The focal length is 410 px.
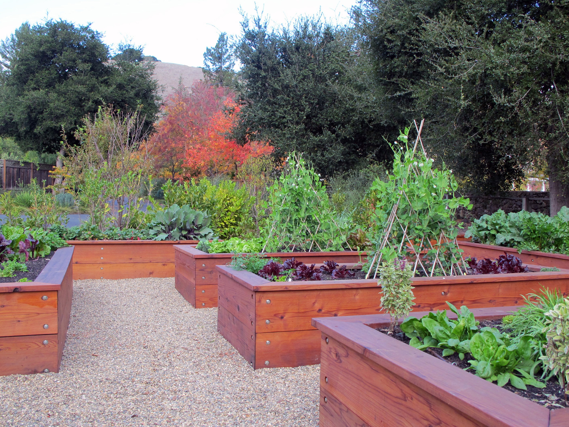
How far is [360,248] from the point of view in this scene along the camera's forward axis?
17.3 feet

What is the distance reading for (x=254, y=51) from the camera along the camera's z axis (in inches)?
546

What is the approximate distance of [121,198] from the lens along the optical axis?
7.48 meters

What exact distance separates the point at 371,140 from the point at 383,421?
13.7 meters

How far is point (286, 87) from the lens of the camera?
45.2 ft

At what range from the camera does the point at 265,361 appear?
2.89 metres

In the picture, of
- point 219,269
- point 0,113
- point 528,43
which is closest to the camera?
point 219,269

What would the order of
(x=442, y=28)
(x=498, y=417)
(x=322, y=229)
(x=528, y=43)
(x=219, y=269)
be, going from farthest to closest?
(x=442, y=28)
(x=528, y=43)
(x=322, y=229)
(x=219, y=269)
(x=498, y=417)

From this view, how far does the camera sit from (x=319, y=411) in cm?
204

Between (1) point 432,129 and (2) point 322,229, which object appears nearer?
(2) point 322,229

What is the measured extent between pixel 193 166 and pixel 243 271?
68.5 ft

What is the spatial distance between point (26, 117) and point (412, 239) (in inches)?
870

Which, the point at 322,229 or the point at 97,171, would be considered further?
the point at 97,171

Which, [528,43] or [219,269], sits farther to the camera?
[528,43]

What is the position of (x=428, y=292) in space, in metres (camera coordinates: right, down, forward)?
(1.12, 0.61, 3.20)

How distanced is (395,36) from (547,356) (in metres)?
9.38

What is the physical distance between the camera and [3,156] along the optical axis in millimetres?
28359

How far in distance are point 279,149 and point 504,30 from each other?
303 inches

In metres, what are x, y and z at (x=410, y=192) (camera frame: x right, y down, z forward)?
(1.03, -0.17, 3.39)

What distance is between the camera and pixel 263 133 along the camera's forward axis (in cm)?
1420

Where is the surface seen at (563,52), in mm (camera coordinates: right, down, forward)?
(4498, -2598, 6652)

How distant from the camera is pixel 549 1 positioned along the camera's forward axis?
7.39 m

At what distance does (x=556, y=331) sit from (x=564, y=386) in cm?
34
